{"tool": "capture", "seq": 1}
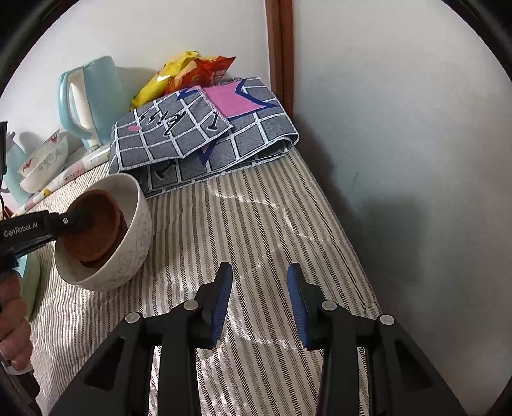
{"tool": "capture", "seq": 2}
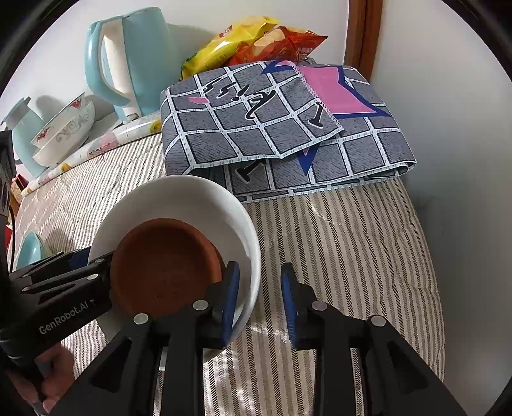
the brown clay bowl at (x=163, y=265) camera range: 11 cm
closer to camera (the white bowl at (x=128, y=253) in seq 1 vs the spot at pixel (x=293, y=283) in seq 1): The spot at pixel (x=293, y=283) in seq 1
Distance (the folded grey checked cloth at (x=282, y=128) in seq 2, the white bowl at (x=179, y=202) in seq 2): 12 cm
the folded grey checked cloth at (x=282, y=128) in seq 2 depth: 18 cm
